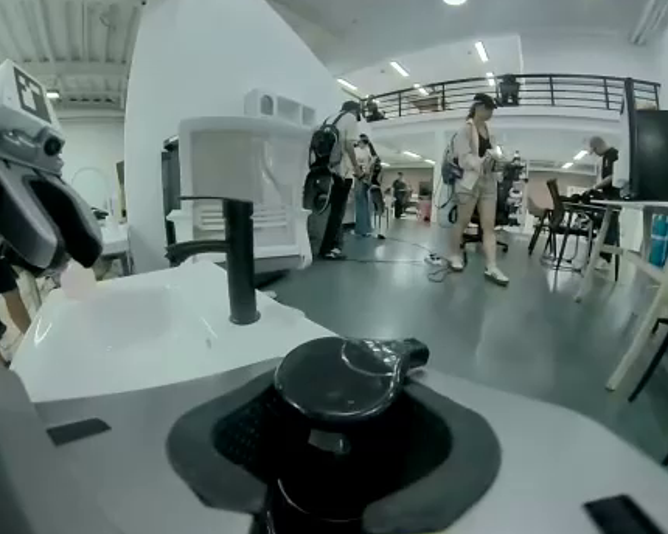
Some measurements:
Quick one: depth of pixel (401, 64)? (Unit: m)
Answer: About 4.533 m
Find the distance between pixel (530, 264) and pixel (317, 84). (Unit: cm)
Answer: About 379.3 cm
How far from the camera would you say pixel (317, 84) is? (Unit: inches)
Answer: About 116.6 in
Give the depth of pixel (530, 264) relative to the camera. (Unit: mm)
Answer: About 2193 mm
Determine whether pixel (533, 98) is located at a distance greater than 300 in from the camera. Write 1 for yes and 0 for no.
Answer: 0
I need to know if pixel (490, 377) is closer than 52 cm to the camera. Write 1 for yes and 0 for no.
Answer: 0
